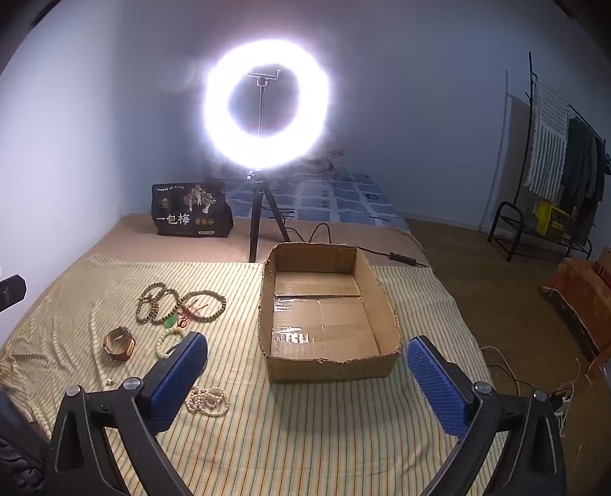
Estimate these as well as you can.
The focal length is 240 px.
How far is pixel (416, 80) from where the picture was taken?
Roughly 133.2 centimetres.
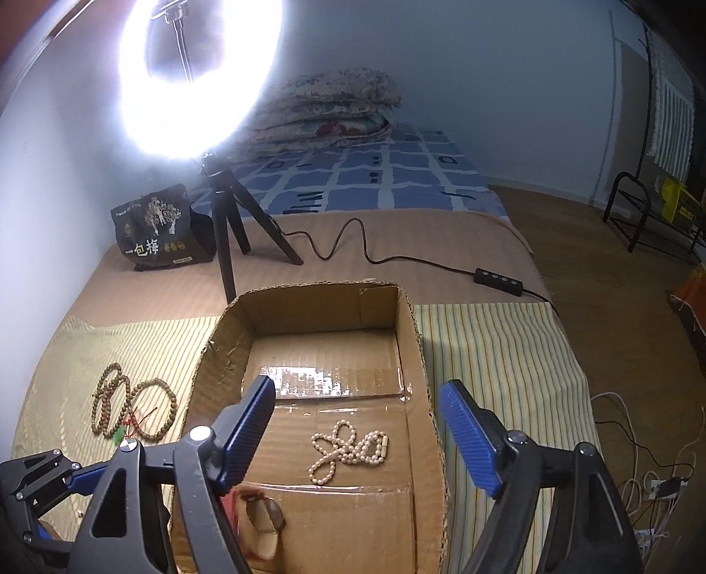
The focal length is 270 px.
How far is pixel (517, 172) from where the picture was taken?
Roughly 130.1 centimetres.
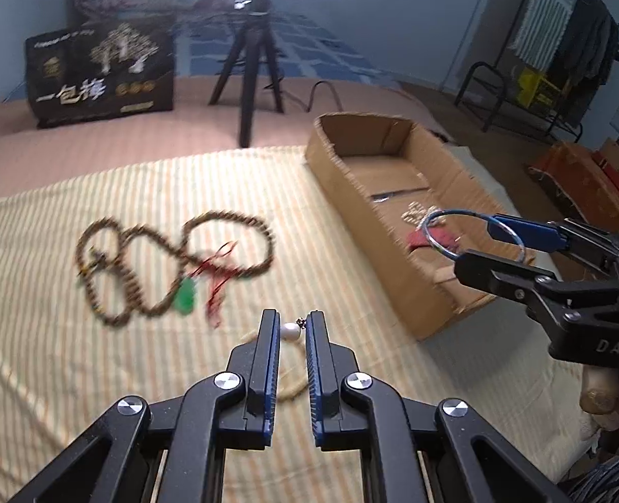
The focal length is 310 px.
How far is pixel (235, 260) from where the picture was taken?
Roughly 27.1 centimetres.
